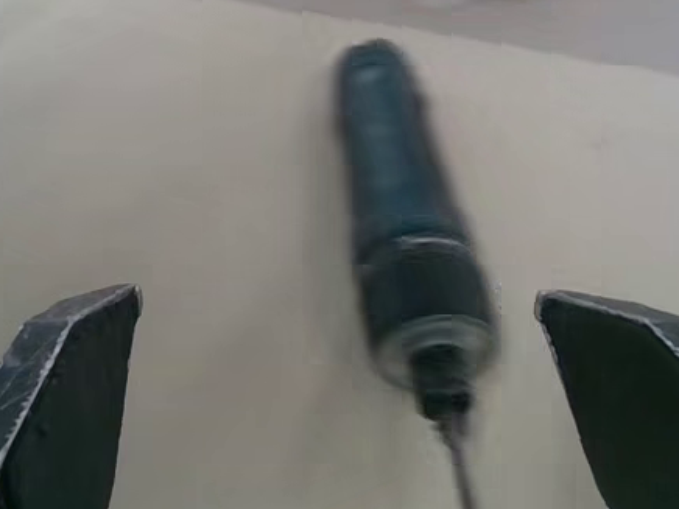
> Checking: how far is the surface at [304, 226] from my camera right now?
Around 23.1 centimeters.
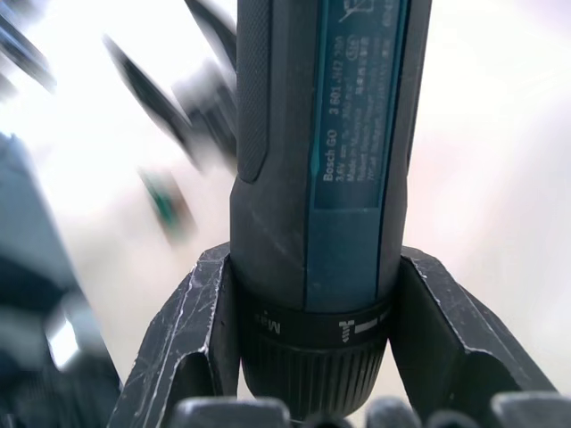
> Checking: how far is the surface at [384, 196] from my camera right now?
Around 6.3 centimeters.
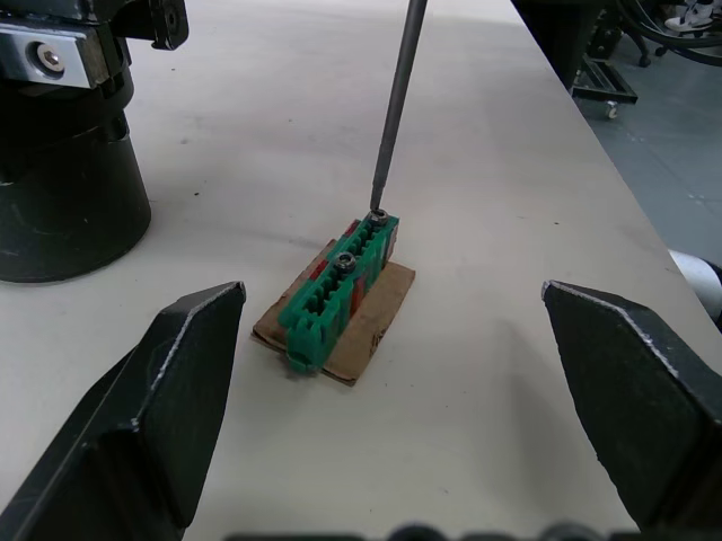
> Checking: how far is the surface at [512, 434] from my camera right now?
Around 9.4 centimeters.
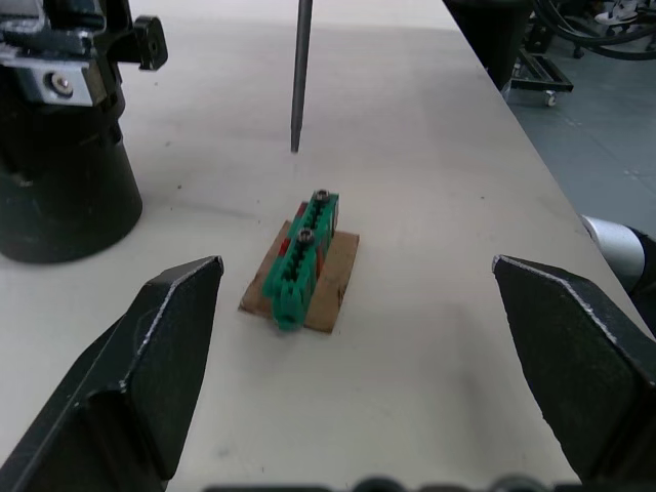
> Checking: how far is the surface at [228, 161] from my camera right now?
Around 18.0 centimeters.
